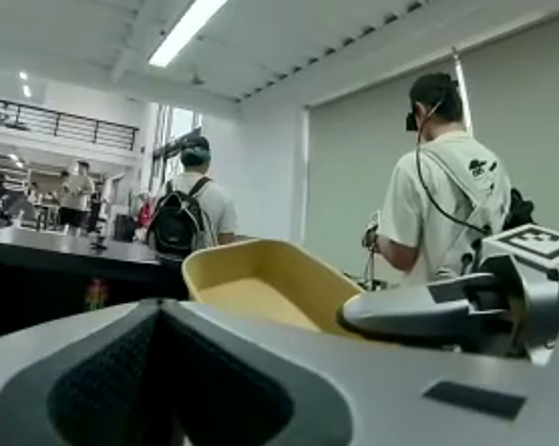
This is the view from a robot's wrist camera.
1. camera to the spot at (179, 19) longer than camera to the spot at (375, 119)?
no
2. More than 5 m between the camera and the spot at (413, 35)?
no
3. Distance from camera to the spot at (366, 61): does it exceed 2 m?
yes
